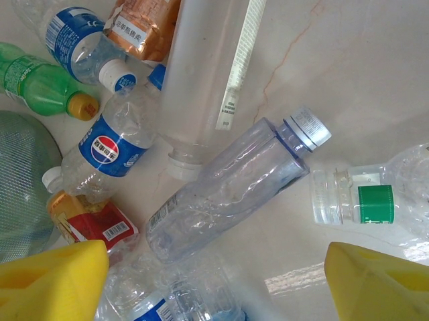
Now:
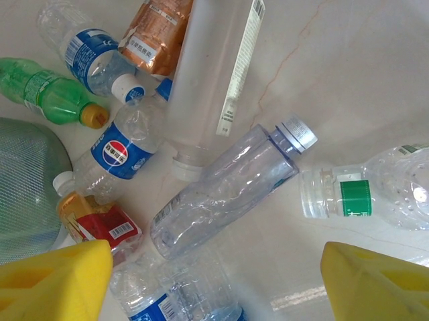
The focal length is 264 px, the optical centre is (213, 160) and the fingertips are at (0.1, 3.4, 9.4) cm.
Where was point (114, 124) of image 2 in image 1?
[102, 117]
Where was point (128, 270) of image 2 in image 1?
[123, 274]
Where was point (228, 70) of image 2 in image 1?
[229, 56]
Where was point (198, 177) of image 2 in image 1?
[196, 176]
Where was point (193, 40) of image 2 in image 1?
[188, 20]
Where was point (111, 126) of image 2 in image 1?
[99, 120]
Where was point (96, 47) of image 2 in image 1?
[80, 29]
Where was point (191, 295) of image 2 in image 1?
[190, 303]
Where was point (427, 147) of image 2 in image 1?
out of view
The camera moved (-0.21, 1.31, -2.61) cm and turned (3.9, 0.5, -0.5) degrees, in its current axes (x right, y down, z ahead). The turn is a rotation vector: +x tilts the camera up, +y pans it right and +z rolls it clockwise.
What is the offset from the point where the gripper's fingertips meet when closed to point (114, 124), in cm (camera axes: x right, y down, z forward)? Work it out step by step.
In image 1: (102, 117)
Lens distortion: small
Corrected for the turn = (102, 117) rotated by (-3.9, -0.5, 0.5) degrees = (101, 134)
Disparity in x = 101 - 114 = -13 px
Pixels from centre = 101 - 213 = -112 px
Depth = (focal length * move right - pixels from centre * move ahead) / disparity = (264 * (-0.21) - (-112) * (-2.61)) / (-13) = (-55.44 - 292.32) / (-13) = -347.76 / (-13) = 26.8 cm
Right of the camera = (x - centre x) * depth / focal length = (114 - 213) * 26.8 / 264 = -10.1 cm
Down from the camera = (y - centre y) * depth / focal length = (124 - 160) * 26.8 / 264 = -3.7 cm
From the fingertips = (right, down, depth) - fingertips = (-10.1, -3.7, 26.8) - (0.1, 3.4, 9.4) = (-10.2, -7.1, 17.4) cm
Between the fingers? no
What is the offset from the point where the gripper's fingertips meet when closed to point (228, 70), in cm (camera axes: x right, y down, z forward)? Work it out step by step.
In image 1: (229, 56)
Lens distortion: small
Corrected for the turn = (229, 56) rotated by (-3.9, -0.5, 0.5) degrees = (227, 76)
Disparity in y = 76 - 70 = 6 px, too small to triangulate
Estimated depth ~ 22.4 cm
Right of the camera = (x - centre x) * depth / focal length = (228 - 213) * 22.4 / 264 = 1.3 cm
Down from the camera = (y - centre y) * depth / focal length = (70 - 160) * 22.4 / 264 = -7.6 cm
From the fingertips = (right, down, depth) - fingertips = (1.3, -7.6, 22.4) - (0.1, 3.4, 9.4) = (1.2, -11.0, 13.0) cm
Between the fingers? no
